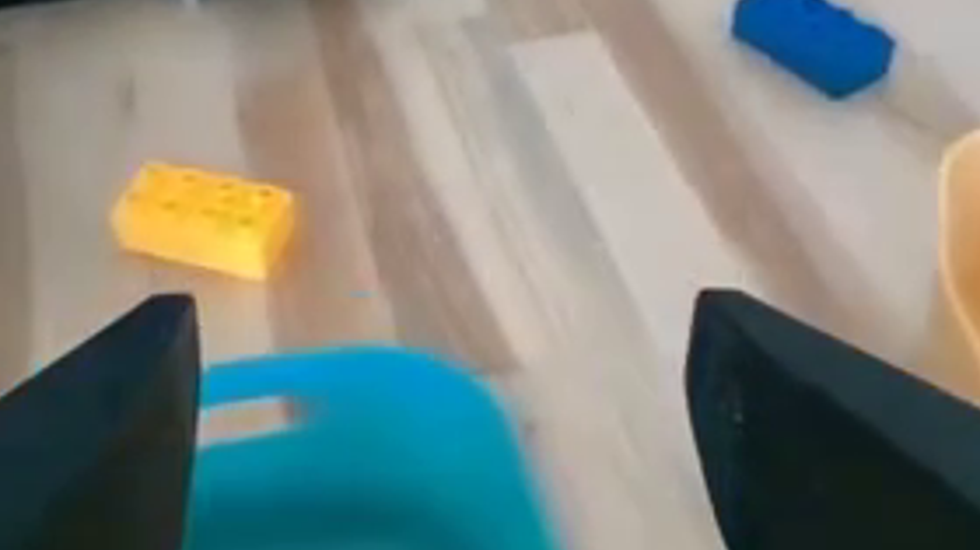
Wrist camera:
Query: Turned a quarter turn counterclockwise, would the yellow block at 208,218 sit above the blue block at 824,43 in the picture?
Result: no
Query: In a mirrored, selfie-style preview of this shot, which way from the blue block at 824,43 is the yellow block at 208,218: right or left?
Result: right
